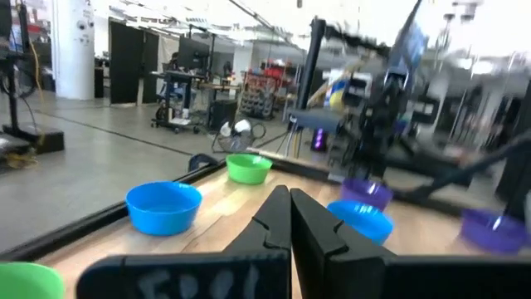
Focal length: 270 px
<question>For someone standing in front of the camera and facing it, is the small bright green plastic bowl at pixel 30,281 to their right or left?</question>
<answer>right</answer>
<question>For a narrow frame that holds only half the photo, left or right, which half should go in so the part of the small bright green plastic bowl at pixel 30,281 is excluded?</question>
<answer>right</answer>
<question>If an object sitting exactly at the photo's centre swapped places with the purple bowl at pixel 363,191, which way would that object move, left or right?</question>
<answer>right</answer>
